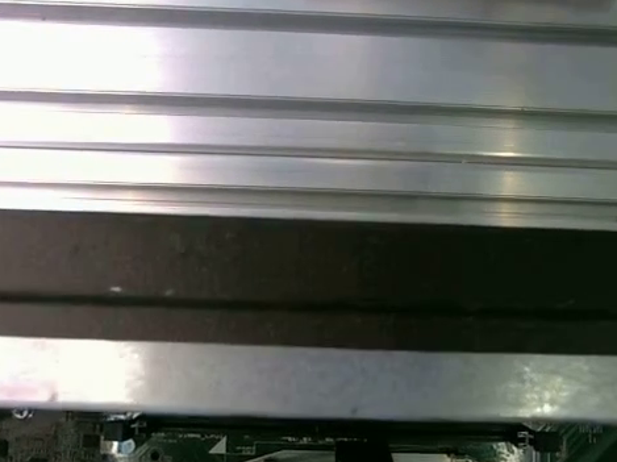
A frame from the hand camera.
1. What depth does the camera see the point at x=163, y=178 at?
Depth: 0.233 meters.
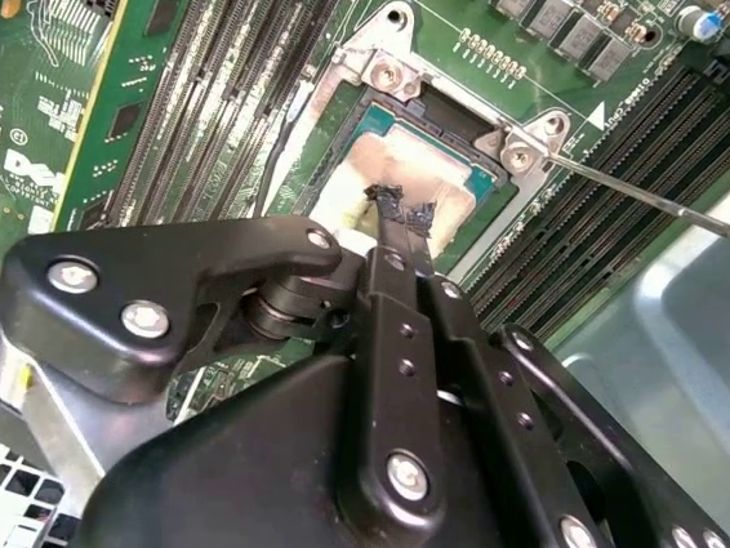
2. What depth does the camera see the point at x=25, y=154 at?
Depth: 0.157 meters.
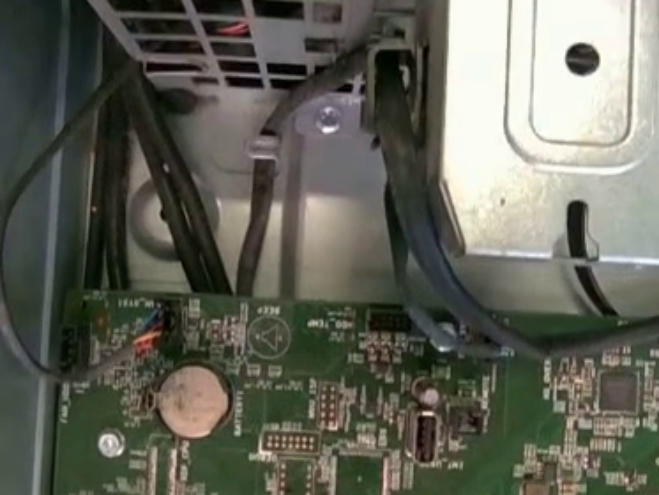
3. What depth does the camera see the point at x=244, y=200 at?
Depth: 0.223 meters.
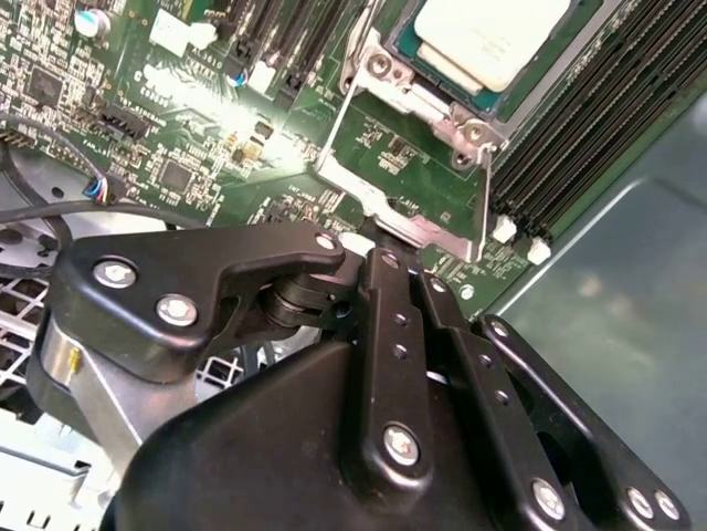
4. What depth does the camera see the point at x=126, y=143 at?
Depth: 0.185 meters.
